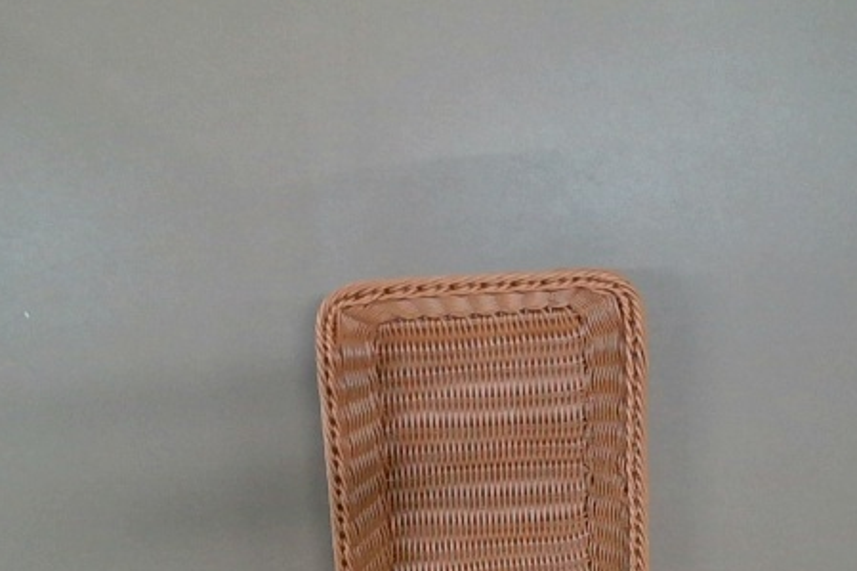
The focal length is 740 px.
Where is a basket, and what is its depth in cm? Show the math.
Position in the image: (483, 400)
Endpoints: (331, 496), (643, 479)
Size in pixels = √((643 − 331)² + (496 − 479)²) = 312 px
Real size ≈ 24.4 cm
Depth = focal length × real size ÷ size in pixels = 740 × 24.4 ÷ 312 = 57.9 cm
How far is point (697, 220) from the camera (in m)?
0.60
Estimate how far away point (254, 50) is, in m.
0.58
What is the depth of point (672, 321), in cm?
60.8
